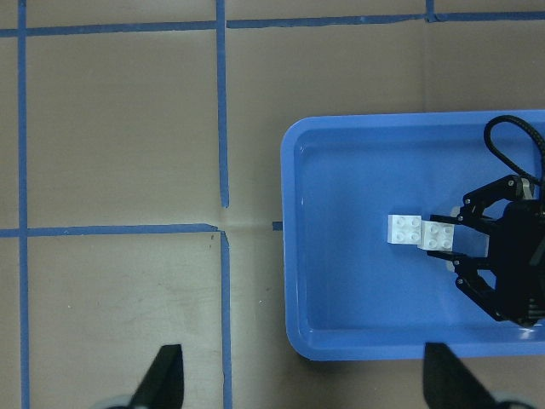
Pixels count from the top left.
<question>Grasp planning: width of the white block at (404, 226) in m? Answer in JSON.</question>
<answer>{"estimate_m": 0.035}</answer>
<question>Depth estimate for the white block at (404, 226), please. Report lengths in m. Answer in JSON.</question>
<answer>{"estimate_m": 0.439}</answer>
